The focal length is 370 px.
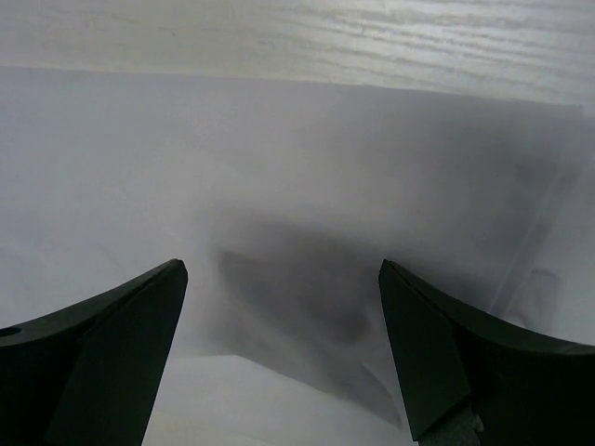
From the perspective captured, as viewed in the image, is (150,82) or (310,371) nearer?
(150,82)

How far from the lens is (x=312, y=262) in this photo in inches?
6.55

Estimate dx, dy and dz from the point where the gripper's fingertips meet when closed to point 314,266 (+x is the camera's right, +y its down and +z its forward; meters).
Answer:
(0.014, 0.001, 0.017)

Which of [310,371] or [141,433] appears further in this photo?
[310,371]

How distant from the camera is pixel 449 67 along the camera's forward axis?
12.3 cm

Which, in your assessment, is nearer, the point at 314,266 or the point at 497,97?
the point at 497,97

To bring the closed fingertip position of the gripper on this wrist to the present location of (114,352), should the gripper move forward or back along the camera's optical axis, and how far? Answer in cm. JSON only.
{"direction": "back", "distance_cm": 5.7}

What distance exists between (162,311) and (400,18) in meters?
0.129

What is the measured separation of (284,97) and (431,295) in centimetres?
9.5

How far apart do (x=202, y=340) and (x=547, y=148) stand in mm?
188

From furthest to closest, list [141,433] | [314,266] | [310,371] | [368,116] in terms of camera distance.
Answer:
[310,371]
[314,266]
[368,116]
[141,433]

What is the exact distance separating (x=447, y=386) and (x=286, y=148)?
0.106m

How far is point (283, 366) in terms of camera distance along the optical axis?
193mm

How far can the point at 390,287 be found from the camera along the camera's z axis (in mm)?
135

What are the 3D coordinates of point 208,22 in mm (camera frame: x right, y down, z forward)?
(-37, -84, 148)

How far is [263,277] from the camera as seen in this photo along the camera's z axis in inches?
7.04

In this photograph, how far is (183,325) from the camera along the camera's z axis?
0.210 metres

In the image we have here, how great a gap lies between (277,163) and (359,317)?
7.9 cm

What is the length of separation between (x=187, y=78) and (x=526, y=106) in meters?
0.133

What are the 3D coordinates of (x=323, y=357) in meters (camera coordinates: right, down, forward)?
(0.013, 0.064, 0.181)

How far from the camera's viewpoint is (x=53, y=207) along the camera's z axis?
21.8 cm

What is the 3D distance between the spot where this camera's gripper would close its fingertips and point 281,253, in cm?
2.2

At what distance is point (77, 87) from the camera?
7.20 inches

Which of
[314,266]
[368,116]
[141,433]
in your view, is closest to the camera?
[141,433]

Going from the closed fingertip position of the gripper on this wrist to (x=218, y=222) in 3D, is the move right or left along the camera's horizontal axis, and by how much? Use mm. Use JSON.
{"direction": "left", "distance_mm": 33}

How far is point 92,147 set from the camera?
0.629 ft

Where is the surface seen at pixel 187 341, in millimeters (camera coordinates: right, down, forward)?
(-65, 66, 213)
